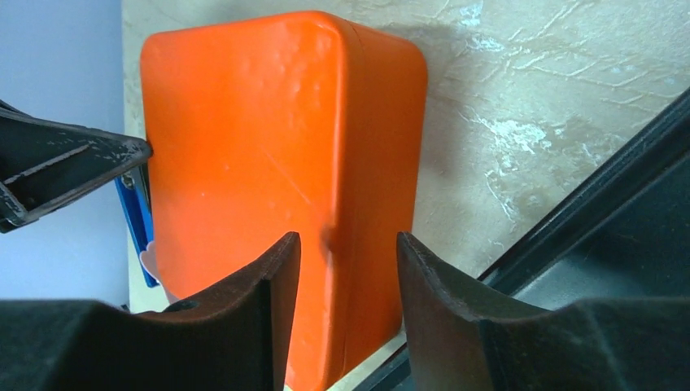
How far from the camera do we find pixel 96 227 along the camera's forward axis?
566mm

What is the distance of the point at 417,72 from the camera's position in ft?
0.567

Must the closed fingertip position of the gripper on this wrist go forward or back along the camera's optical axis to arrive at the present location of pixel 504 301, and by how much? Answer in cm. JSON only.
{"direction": "back", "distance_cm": 7.5}

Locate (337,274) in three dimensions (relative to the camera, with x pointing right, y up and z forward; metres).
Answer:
(-0.007, -0.033, 0.159)

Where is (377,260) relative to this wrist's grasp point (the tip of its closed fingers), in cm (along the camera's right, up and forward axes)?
(1.5, -1.5, 3.2)

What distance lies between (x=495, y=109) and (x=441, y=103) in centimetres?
2.7

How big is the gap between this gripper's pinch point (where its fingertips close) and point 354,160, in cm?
3.3

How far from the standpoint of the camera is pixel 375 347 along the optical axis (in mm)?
201

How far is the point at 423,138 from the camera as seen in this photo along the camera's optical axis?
0.614 feet

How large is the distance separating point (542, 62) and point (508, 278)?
3.62 inches

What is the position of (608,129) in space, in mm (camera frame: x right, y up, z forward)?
(99, 28, 135)

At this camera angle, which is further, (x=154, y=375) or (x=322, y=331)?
(x=322, y=331)

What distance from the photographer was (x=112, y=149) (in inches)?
9.34

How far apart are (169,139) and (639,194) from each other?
25.4 centimetres

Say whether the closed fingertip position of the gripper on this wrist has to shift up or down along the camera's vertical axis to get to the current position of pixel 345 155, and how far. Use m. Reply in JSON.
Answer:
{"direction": "up", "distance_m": 0.034}

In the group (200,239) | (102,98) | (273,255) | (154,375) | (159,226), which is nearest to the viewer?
(154,375)

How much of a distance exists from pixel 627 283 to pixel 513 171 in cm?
6.2

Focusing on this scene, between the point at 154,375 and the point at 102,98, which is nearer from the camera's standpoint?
the point at 154,375

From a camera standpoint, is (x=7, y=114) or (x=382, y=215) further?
(x=7, y=114)

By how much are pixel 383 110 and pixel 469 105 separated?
0.044 metres

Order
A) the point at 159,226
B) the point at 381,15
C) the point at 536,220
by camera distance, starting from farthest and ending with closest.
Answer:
the point at 159,226
the point at 381,15
the point at 536,220

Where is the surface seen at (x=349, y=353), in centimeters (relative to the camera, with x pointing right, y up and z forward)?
(-0.1, -7.9, 18.2)

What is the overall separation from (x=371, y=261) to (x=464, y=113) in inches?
3.36

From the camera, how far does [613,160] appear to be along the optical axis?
0.116 metres

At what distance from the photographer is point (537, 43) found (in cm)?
14.6

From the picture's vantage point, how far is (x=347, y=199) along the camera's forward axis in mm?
153

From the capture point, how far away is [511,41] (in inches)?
5.98
